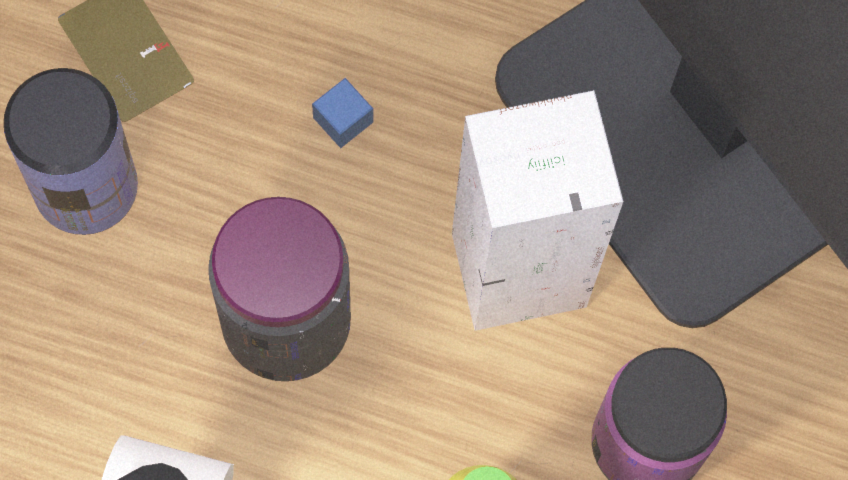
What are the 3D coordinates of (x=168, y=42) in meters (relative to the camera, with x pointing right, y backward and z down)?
(-0.165, -1.402, -0.127)

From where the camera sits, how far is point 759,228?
136.4 cm

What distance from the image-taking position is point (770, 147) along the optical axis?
1.263m

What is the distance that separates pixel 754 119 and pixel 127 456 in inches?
16.15

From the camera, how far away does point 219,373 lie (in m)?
1.338

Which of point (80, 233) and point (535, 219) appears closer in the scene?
point (535, 219)

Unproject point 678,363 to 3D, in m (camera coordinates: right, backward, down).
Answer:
(0.144, -1.234, 0.070)

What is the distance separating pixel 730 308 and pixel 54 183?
42.1 centimetres

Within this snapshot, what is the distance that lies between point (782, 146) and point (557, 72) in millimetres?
197

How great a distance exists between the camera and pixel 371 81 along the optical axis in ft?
4.588

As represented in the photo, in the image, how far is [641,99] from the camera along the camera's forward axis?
4.555ft

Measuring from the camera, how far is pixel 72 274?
135.5 centimetres

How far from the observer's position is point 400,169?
1.381 meters

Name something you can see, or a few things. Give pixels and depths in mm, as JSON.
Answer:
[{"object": "box", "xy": [534, 208], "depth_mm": 1154}, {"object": "can", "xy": [71, 150], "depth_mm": 1250}]

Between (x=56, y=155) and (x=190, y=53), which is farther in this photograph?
(x=190, y=53)

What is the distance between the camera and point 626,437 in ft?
4.016

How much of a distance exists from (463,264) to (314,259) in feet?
0.464

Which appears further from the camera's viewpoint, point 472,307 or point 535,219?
point 472,307
